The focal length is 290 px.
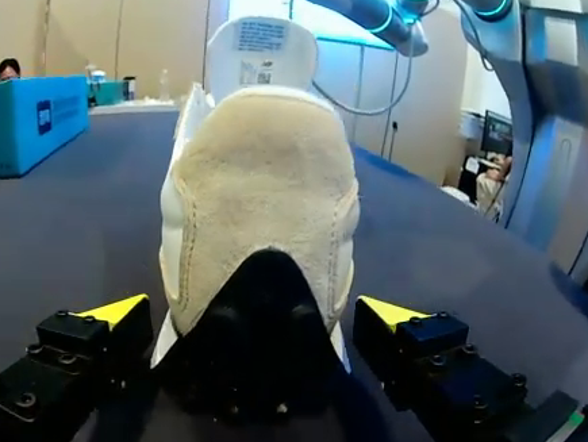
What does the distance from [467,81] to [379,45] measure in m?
1.523

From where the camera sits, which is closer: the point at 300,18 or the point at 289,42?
the point at 289,42

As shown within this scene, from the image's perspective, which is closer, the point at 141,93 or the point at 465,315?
the point at 465,315

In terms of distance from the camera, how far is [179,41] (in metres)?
1.776

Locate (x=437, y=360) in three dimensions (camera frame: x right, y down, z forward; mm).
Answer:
(40, 39, 65)

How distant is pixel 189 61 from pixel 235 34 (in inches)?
86.21

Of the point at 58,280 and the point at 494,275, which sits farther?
the point at 494,275

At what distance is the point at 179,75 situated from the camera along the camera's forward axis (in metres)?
1.907

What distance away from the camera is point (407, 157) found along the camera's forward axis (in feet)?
8.233

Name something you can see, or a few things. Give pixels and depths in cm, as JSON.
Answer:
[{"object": "shoe", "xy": [258, 199], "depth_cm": 7.8}]

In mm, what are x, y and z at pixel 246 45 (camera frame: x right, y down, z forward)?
(-28, -112, 157)

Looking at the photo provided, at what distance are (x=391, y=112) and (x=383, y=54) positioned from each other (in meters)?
0.515

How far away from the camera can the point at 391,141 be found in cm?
241.1

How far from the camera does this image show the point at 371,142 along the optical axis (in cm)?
239.5

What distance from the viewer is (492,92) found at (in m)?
2.093

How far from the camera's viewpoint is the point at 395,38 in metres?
0.539

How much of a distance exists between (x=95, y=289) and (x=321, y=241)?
0.152 meters

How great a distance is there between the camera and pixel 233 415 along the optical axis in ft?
0.334
